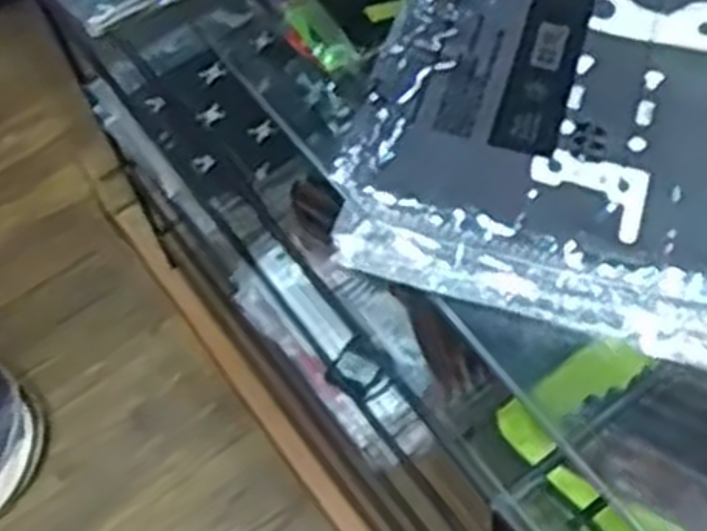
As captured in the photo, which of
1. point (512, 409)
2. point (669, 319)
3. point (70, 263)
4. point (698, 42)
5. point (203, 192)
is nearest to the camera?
point (669, 319)

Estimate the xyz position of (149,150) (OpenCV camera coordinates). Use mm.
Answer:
(-230, -131, 1309)

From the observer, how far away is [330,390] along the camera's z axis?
1115mm

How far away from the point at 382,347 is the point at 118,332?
0.800 meters

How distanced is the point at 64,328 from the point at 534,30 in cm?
142.9

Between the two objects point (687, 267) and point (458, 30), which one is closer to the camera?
point (687, 267)

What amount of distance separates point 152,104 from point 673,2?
87.1 centimetres

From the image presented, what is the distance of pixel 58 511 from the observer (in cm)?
171.2

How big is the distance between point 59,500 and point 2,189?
59.4 centimetres

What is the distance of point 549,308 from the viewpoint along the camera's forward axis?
444mm

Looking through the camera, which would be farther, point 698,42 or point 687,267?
point 698,42

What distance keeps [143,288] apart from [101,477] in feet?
0.930

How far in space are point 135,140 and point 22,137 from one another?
2.598ft

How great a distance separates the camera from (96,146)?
6.494ft

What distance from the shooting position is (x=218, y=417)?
1.728m

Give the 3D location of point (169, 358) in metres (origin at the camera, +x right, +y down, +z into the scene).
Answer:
(-0.276, 0.138, 1.779)

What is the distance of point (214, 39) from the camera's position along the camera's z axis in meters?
1.283

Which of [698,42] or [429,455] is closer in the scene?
[698,42]

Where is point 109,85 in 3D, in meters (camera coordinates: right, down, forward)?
(-0.276, -0.204, 1.308)

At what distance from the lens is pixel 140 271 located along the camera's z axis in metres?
1.808

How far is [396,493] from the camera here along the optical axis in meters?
1.083

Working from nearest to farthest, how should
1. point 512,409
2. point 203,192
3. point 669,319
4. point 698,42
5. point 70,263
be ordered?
point 669,319 < point 698,42 < point 512,409 < point 203,192 < point 70,263

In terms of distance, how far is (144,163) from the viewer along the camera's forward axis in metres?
1.329
